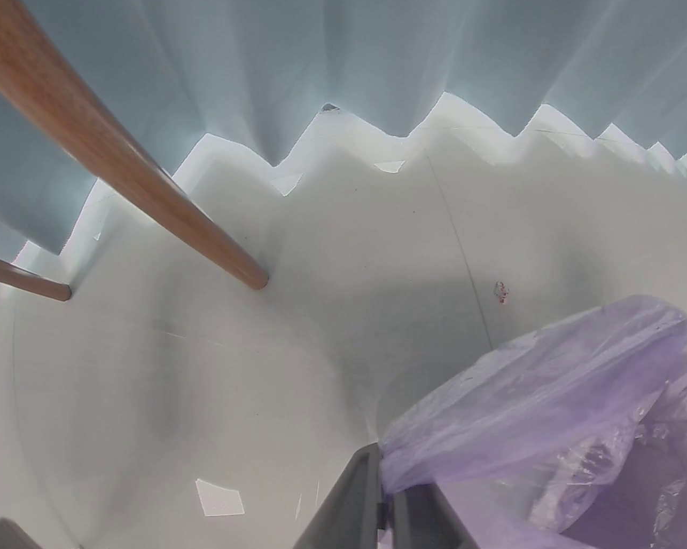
Find the distance between point (299, 384) and the camera. Use millimetres.
approximately 300 mm
How far is point (175, 522) from where the picture was taken? Use millimetres.
approximately 244 mm
I'd like the distance from the camera to point (450, 142). Use millimetres.
approximately 414 mm
